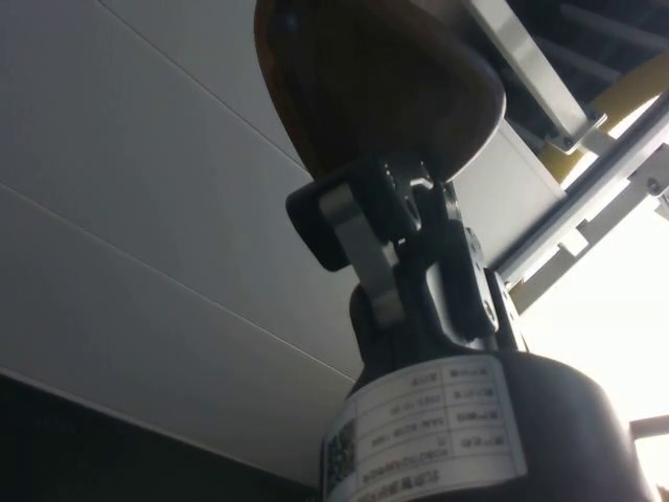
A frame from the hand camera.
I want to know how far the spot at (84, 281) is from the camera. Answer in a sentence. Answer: The depth is 1.5 m.
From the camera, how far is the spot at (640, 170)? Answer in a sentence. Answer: I'd say 1.8 m.
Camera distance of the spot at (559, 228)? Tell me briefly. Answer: 1.9 m or so.
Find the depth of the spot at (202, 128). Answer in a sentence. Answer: It's about 1.4 m away.
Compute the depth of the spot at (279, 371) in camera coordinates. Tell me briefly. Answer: Roughly 1.8 m.
